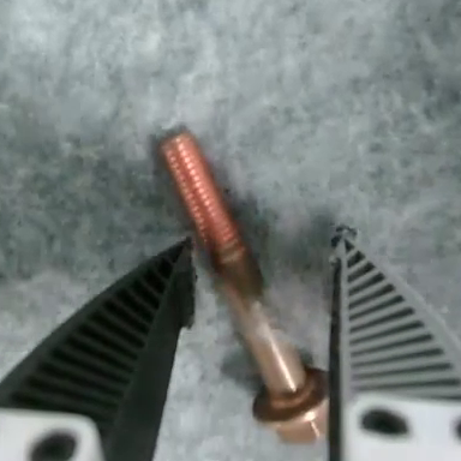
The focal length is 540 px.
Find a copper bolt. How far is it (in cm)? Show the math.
Location: (291, 403)
Endpoints: (206, 160), (305, 441)
Size in pixels = √((305 − 206)² + (441 − 160)²) = 298 px
Physical size ≈ 7.0 cm
Distance = focal length × physical size ÷ size in pixels = 540 × 7.0 ÷ 298 = 12.7 cm
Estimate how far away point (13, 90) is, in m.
0.128
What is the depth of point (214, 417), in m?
0.138
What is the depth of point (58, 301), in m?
0.135
